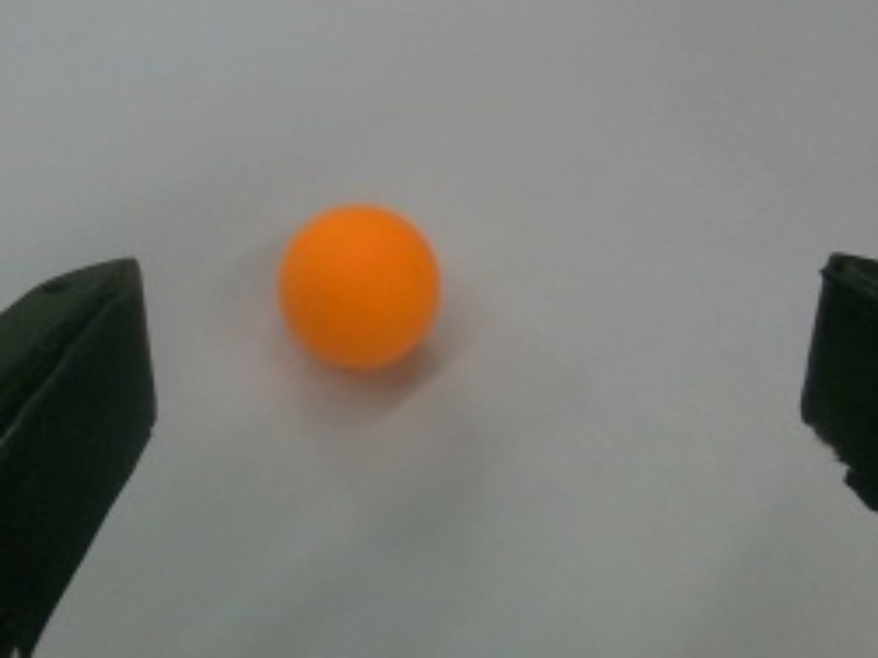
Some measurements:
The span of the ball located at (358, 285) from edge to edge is 1.5 inches.
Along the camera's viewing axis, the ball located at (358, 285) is 6.8 inches out.
